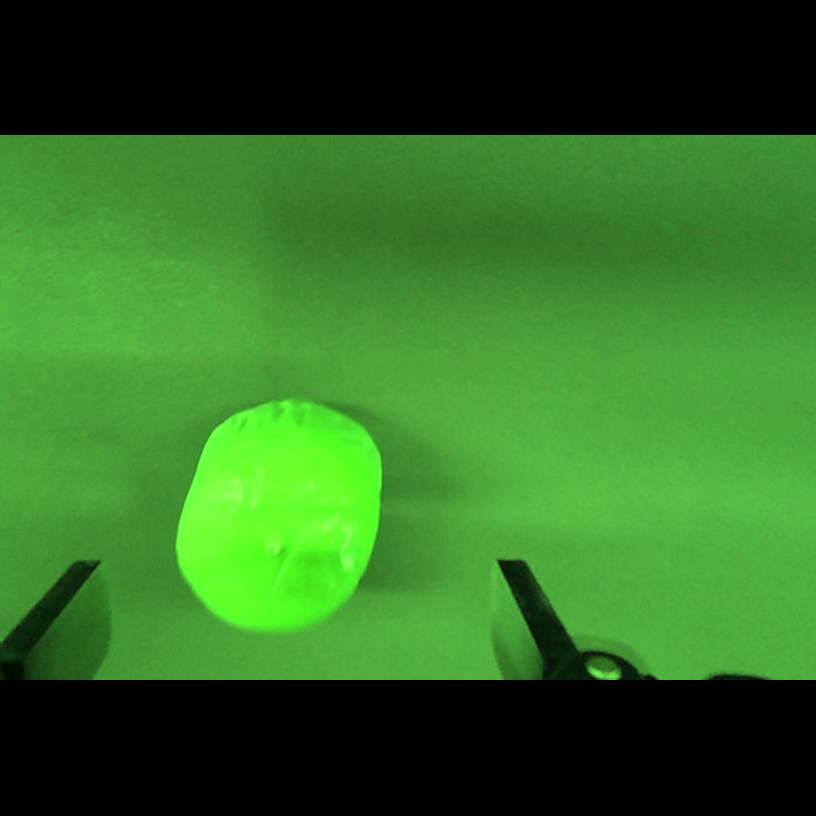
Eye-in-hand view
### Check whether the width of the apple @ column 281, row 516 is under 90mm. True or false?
True.

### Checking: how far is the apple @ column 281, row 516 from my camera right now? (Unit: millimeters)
Approx. 195mm.

